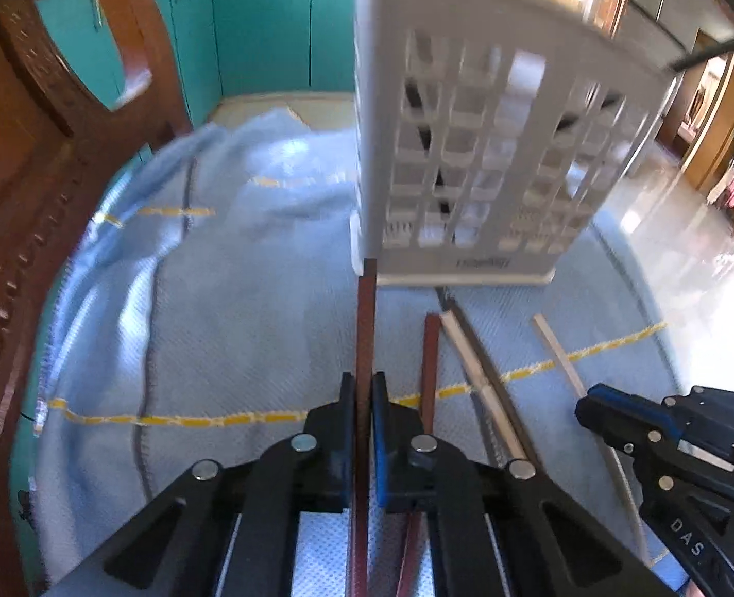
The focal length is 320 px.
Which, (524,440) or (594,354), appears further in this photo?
(594,354)

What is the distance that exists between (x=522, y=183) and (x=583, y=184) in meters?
0.035

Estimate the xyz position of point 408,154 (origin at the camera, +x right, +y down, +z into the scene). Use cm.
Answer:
(1.6, -5.5, 11.2)

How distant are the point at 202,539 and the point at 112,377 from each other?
0.118m

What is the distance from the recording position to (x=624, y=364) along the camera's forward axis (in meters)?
0.148

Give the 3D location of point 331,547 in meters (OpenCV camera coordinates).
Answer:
(-0.013, 0.098, 0.096)

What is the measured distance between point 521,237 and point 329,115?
123.3 cm

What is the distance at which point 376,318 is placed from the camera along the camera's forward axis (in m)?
0.157

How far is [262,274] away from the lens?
0.161 metres

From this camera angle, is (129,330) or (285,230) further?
(285,230)

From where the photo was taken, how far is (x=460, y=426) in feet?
0.425

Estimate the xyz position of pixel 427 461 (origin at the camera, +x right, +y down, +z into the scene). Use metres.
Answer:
(0.015, 0.041, 0.071)

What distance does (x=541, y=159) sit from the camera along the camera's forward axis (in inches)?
4.33

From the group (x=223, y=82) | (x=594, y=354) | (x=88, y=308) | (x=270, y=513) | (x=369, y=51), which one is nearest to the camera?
(x=270, y=513)

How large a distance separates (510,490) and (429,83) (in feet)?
0.395

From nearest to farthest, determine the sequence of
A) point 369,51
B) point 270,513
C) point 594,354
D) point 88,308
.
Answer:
point 270,513
point 369,51
point 88,308
point 594,354

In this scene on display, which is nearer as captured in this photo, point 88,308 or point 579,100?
point 579,100

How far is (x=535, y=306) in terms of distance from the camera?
16.9 cm

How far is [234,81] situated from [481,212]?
4.927 ft

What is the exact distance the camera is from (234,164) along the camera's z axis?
20.2cm

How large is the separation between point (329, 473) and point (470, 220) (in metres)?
0.124

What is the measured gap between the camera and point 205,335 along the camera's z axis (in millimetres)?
138

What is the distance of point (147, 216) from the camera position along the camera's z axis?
0.565ft
